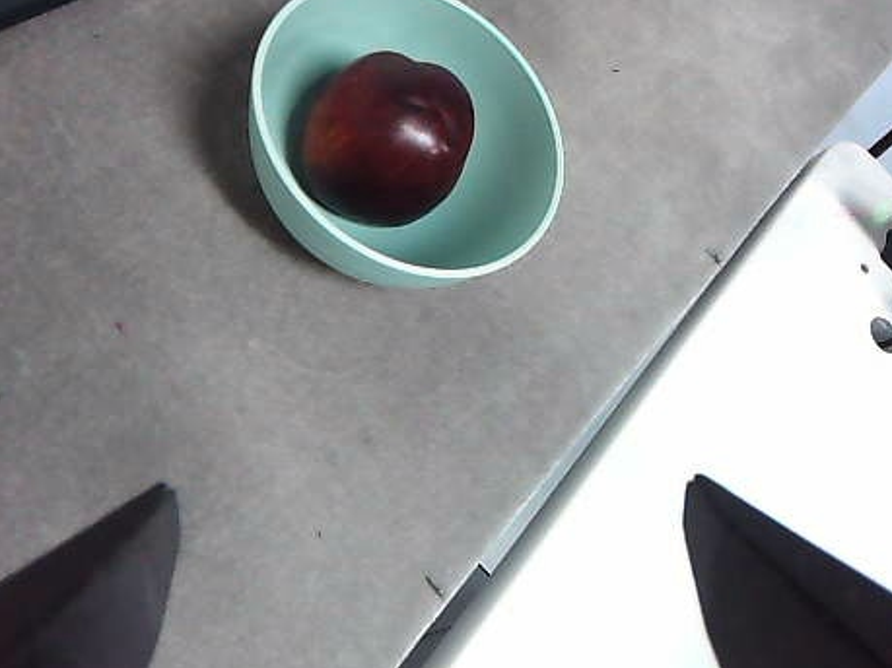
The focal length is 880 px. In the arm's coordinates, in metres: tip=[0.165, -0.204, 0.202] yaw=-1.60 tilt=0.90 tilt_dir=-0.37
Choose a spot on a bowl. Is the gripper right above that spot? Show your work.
Bowl: pixel (517, 197)
Where the gripper would land: (209, 637)
Offset right in the picture ≈ 0.090 m
Offset up in the picture ≈ 0.157 m
Picture right, in the arm's axes = (cos(yaw), sin(yaw)) = (cos(-1.60), sin(-1.60)) = (-0.029, -1.000)
Picture up, in the arm's axes = (-sin(yaw), cos(yaw)) = (1.000, -0.029)
Move = offset right × picture right + offset up × picture up = 0.090 × (-0.029, -1.000) + 0.157 × (1.000, -0.029) = (0.154, -0.095) m
New position = tip + move = (0.165, -0.204) + (0.154, -0.095) = (0.319, -0.299) m
Distance to move = √(0.154² + (-0.095)²) = 0.181 m
Lined up (within 0.02 m)? 0.181 ≥ 0.02, so no
